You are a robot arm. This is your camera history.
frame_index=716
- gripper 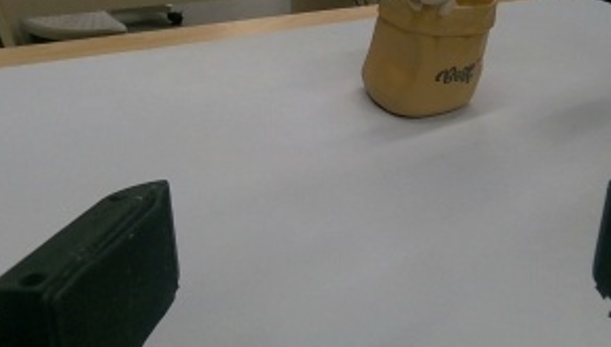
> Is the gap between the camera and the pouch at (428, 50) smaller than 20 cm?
No.
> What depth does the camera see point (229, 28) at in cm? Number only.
49.5
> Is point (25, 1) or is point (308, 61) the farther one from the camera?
point (25, 1)
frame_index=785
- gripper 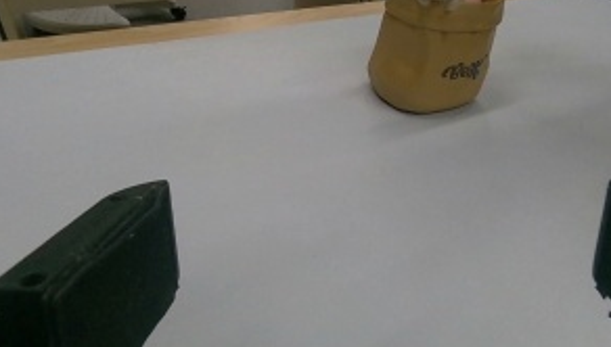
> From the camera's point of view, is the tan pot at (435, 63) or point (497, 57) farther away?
point (497, 57)
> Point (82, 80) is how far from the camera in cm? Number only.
32.9
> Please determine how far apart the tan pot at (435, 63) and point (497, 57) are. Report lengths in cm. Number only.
15.1
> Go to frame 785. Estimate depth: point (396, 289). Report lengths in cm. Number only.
19.3
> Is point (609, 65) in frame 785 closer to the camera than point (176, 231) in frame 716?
No.
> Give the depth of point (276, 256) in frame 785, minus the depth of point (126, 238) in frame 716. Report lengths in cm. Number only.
13.1
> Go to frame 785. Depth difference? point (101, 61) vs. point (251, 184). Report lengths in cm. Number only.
11.0
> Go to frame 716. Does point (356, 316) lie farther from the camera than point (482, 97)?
No.
